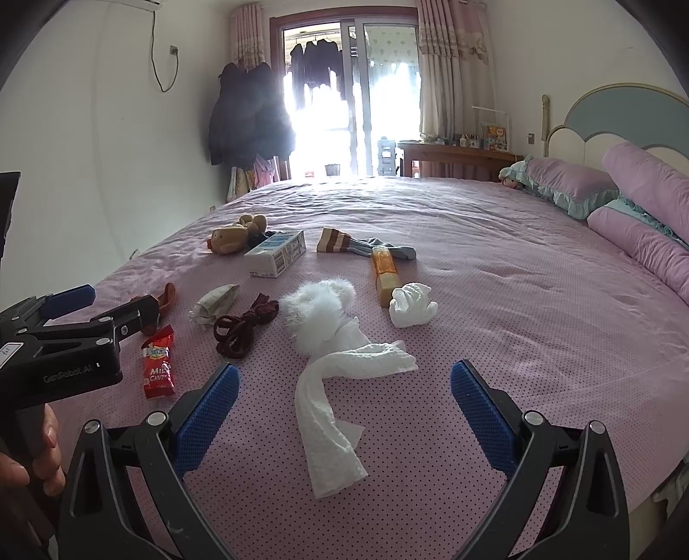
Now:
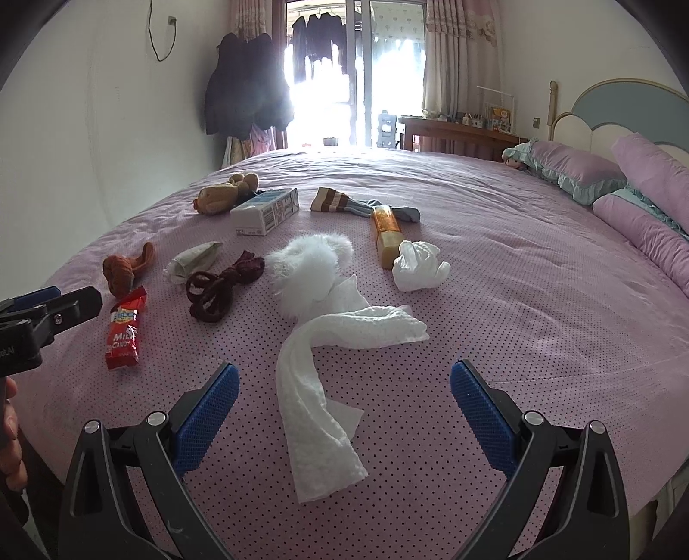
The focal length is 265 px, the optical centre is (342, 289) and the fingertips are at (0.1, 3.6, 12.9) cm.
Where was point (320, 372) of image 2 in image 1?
[329, 398]
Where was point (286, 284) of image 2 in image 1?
[300, 328]
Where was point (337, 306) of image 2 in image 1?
[342, 344]
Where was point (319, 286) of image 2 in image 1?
[327, 329]
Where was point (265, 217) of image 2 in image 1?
[276, 261]
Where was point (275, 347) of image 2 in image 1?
[293, 379]
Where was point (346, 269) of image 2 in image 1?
[349, 310]
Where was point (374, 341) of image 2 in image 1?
[372, 372]
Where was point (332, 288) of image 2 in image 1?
[337, 329]
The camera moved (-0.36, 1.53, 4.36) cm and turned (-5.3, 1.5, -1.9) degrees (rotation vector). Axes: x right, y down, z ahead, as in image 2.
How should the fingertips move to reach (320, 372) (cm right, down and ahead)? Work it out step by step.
Match in image 1: (329, 398)
Lens distortion: small
Without the rotation = (329, 398) rotated by (5.3, -1.5, 1.9) degrees = (319, 370)
Shift in y = 370 − 372 = -2 px, too small to triangulate
Depth ≈ 17.0 cm
Right of the camera ≈ -1.5 cm
Down from the camera ≈ 5.5 cm
Offset = (right, down, depth) − fingertips = (-1.5, 5.5, 17.0) − (0.1, 3.6, 12.9) = (-1.6, 1.9, 4.1) cm
Between the fingers? no
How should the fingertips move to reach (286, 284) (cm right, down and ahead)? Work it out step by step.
Match in image 1: (300, 328)
Lens distortion: small
Without the rotation = (300, 328) rotated by (5.3, -1.5, 1.9) degrees = (292, 302)
Shift in y = 302 − 284 = 18 px
Pixels from centre = 302 − 289 = 13 px
Depth = (focal length × move down − pixels from centre × move ahead) ÷ shift = (265 × 1.53 − 13 × 4.36) ÷ 18 = (405.45 − 56.68) ÷ 18 = 348.77 ÷ 18 = 19.4 cm
Right of the camera = (x − centre x) × depth ÷ focal length = (286 − 342) × 19.4 ÷ 265 = -4.1 cm
Down from the camera = (y − centre y) × depth ÷ focal length = (284 − 289) × 19.4 ÷ 265 = -0.4 cm
Offset = (right, down, depth) − fingertips = (-4.1, -0.4, 19.4) − (0.1, 3.6, 12.9) = (-4.2, -4.0, 6.5) cm
Between the fingers? no
